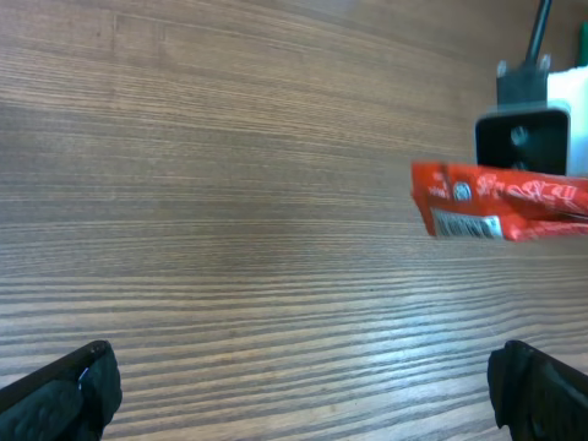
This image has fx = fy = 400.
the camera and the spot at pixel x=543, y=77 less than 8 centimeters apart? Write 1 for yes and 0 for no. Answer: 0
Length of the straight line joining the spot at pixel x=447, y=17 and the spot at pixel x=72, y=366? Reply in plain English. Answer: The 3D distance between the spot at pixel x=447, y=17 and the spot at pixel x=72, y=366 comes to 60.4 centimeters.
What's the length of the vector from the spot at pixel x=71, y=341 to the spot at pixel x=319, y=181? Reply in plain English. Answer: The spot at pixel x=319, y=181 lies at a distance from the spot at pixel x=71, y=341 of about 21.6 centimeters.
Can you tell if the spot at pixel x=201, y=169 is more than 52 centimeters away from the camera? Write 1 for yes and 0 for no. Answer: 0
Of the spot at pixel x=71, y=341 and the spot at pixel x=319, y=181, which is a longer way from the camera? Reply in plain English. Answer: Comparing how far the spot at pixel x=71, y=341 and the spot at pixel x=319, y=181 are from the camera, the farther is the spot at pixel x=319, y=181.
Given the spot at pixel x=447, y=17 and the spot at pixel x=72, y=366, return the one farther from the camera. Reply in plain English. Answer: Between the spot at pixel x=447, y=17 and the spot at pixel x=72, y=366, the greater distance from the camera belongs to the spot at pixel x=447, y=17.
